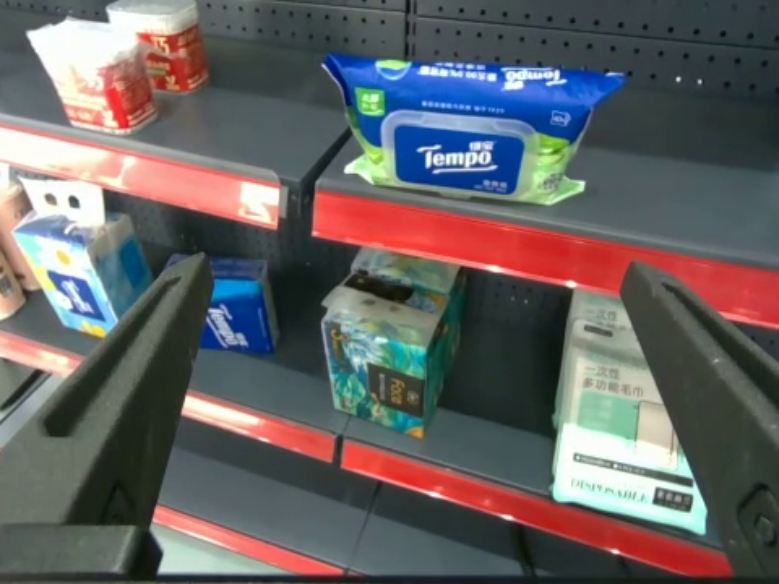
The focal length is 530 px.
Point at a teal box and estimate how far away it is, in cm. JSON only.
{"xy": [86, 260], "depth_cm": 68.3}
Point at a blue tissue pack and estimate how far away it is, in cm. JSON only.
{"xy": [242, 317], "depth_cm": 72.2}
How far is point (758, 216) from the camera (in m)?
0.399
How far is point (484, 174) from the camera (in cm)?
39.1
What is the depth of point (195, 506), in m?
0.945
